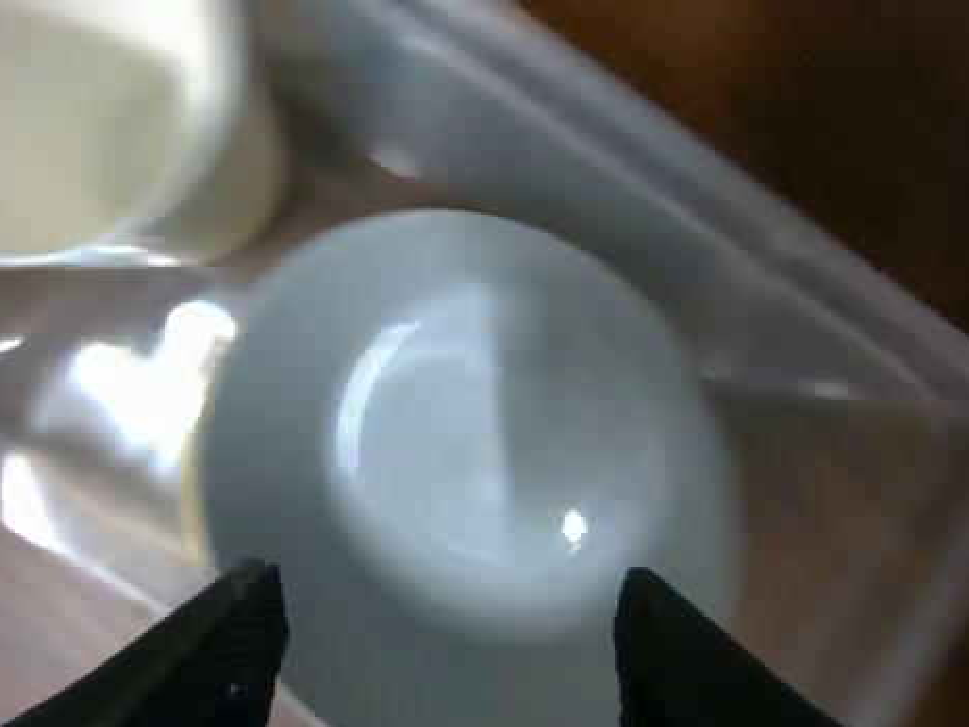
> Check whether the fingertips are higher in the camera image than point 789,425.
No.
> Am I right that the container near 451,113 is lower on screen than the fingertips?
No.
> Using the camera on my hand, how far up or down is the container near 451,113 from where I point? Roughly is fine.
Up 2 inches.
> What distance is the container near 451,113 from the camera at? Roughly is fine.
Approximately 8 inches.
